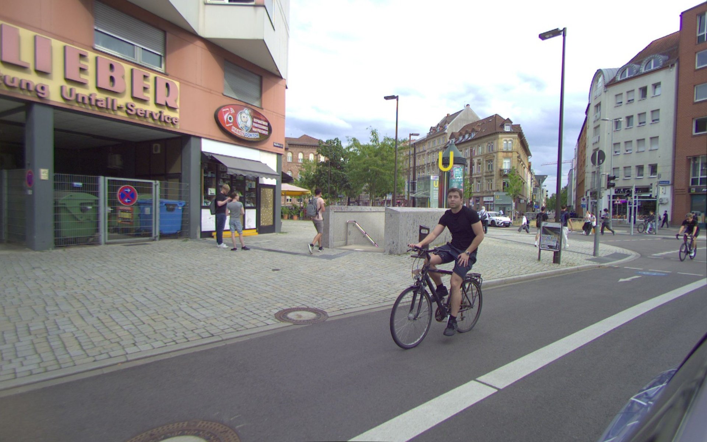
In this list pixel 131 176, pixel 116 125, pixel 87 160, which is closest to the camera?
pixel 116 125

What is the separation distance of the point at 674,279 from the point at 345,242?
895 centimetres

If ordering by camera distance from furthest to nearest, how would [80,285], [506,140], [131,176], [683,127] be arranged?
1. [506,140]
2. [683,127]
3. [131,176]
4. [80,285]

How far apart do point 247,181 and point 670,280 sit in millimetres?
13975

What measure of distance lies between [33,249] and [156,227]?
11.0ft

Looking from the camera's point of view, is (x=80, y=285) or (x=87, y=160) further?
(x=87, y=160)

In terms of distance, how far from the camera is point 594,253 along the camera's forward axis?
45.7 feet

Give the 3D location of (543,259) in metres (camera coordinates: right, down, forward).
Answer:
(6.11, 1.28, 11.45)

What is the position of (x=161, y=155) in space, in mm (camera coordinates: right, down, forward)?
(-7021, -2226, 13706)

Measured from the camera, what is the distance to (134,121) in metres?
11.3

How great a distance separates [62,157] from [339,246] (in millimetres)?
14545

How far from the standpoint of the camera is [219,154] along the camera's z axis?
43.8 ft

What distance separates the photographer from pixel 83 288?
595 cm

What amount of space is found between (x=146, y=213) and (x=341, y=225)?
6591mm

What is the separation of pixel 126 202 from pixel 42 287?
563 cm

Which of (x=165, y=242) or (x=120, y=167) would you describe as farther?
(x=120, y=167)

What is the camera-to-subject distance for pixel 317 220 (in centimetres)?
1099

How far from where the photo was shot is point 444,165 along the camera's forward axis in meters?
21.7

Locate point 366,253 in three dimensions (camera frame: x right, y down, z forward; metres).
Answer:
(0.50, 1.02, 10.50)

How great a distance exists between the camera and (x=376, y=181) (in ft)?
96.1

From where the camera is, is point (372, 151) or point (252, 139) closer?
point (252, 139)

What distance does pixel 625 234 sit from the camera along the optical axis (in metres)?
24.4

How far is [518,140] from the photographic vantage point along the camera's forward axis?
66056 millimetres
